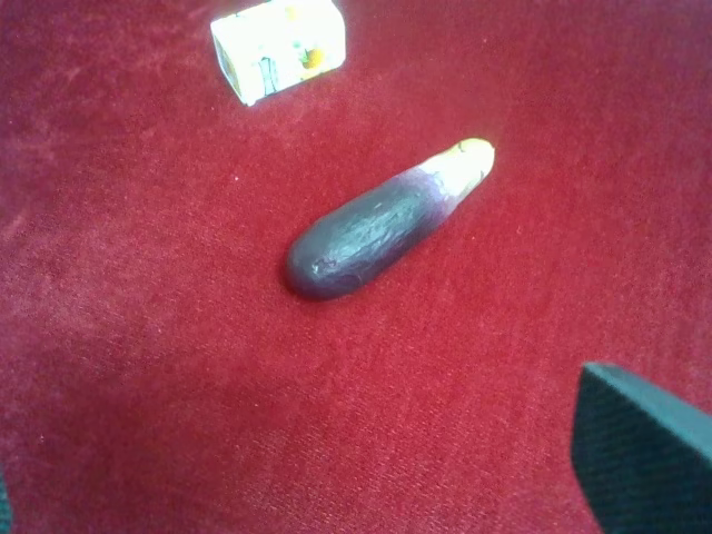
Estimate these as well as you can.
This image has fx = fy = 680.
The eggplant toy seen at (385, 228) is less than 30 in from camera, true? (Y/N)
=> Y.
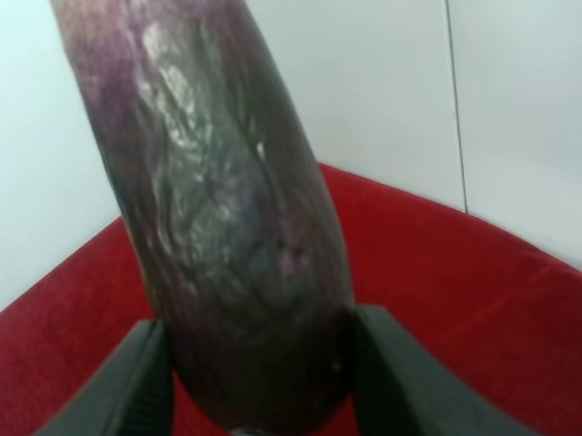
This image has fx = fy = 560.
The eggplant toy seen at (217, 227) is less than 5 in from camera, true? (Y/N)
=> Y.
